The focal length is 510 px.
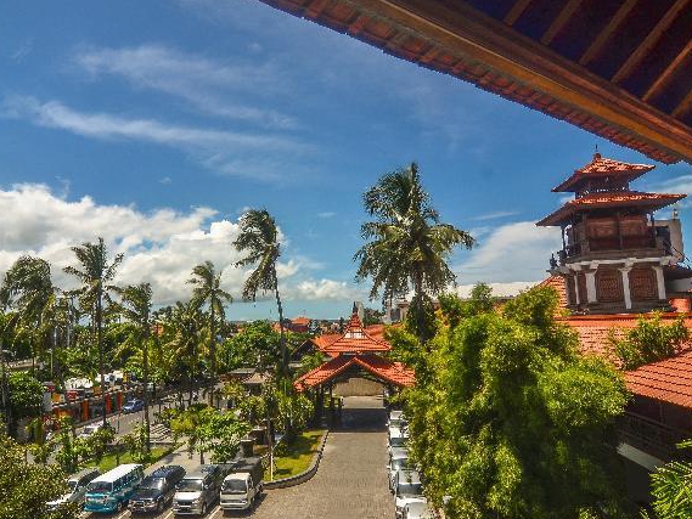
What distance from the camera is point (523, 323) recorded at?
11.8 m

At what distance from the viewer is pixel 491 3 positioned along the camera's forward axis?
2661 mm

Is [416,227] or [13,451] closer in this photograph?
[13,451]

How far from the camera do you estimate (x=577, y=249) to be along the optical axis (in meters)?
29.9

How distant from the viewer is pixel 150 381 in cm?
5074

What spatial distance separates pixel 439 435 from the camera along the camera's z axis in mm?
13473

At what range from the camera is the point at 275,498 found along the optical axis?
835 inches

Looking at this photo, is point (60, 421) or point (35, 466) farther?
point (60, 421)

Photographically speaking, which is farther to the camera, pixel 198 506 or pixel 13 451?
pixel 198 506

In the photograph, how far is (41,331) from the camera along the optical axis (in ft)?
116

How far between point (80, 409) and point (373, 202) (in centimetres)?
3189

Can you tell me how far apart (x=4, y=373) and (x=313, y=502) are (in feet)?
77.9

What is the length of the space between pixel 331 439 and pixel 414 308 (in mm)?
10772

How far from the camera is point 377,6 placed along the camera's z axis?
7.43 ft

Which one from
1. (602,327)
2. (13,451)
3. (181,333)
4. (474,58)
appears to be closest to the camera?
(474,58)

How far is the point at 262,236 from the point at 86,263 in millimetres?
11118

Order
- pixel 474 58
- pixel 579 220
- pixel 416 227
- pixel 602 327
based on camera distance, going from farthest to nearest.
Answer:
pixel 579 220
pixel 416 227
pixel 602 327
pixel 474 58

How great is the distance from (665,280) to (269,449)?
2684 centimetres

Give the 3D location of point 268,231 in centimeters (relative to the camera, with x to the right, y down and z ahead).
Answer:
(-508, -179, 3229)

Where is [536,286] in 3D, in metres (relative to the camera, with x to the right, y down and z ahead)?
(4.58, 0.66, 12.82)

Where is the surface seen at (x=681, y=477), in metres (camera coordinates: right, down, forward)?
(4.64, 3.04, 7.54)

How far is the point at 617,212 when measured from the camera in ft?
96.9

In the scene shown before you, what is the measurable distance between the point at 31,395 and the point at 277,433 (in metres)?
18.7
